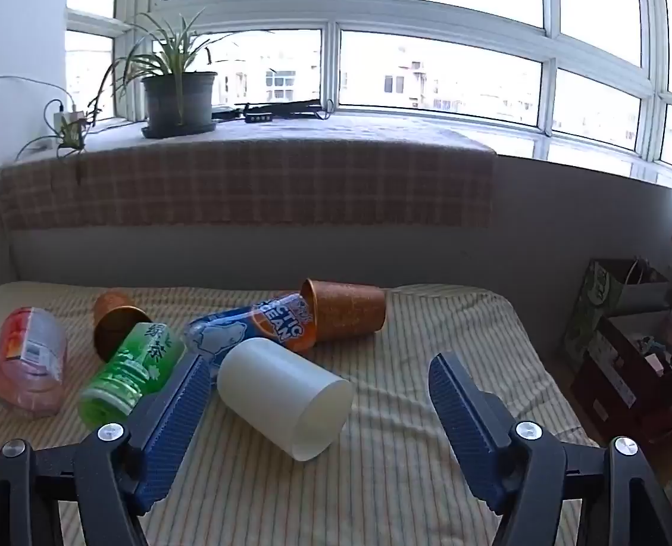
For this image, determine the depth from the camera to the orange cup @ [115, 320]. It's roughly 33 centimetres from the lens.
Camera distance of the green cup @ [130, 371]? That's 26 centimetres.
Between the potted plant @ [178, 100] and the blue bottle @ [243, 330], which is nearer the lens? The blue bottle is closer to the camera.
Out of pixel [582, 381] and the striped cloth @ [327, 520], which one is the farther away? pixel [582, 381]
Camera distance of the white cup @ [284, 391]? About 25 centimetres.
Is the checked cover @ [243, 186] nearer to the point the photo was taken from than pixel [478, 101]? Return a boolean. True
